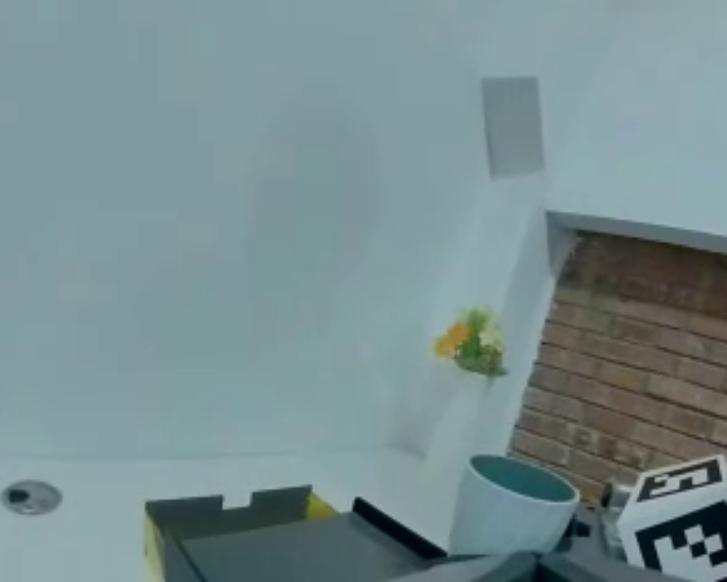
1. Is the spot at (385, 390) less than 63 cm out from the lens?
nope
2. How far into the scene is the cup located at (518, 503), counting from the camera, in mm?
173 mm
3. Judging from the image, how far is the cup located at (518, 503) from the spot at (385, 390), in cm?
63.3 cm
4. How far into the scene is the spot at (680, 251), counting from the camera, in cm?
69.0 cm
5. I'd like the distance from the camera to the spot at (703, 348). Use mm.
586 mm
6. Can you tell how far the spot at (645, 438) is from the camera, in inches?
24.3 in
